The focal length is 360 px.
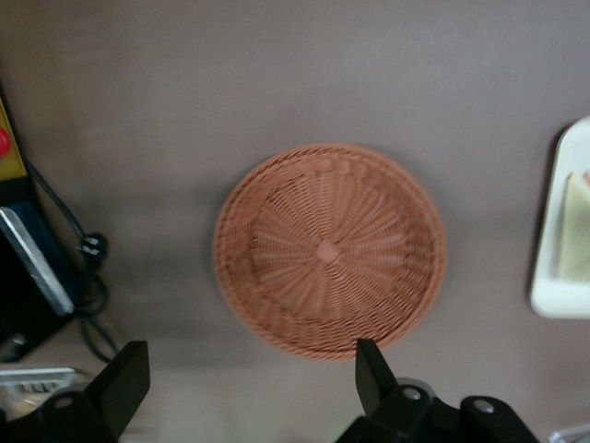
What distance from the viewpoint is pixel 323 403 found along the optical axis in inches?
23.20

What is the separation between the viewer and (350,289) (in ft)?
1.666

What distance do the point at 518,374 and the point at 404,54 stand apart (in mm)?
493

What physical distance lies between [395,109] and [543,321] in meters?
0.373

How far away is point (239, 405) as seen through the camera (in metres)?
0.606

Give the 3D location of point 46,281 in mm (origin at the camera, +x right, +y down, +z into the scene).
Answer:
(-315, 69, 446)

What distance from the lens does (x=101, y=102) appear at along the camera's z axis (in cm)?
47.7

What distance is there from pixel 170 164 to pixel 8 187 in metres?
0.216

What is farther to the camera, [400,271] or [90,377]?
[90,377]

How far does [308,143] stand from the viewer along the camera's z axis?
46.8 centimetres

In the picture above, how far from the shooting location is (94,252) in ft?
1.704

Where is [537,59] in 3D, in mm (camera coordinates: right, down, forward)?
(282, -196, 417)

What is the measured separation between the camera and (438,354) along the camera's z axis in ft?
1.787

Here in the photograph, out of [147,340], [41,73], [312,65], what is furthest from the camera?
[147,340]

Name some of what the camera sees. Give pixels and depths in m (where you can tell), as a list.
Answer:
- sandwich (577,222)
- tray (556,282): 0.491 m

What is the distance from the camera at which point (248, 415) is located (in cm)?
61.1

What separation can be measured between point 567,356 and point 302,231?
1.429 feet

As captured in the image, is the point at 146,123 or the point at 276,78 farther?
the point at 146,123
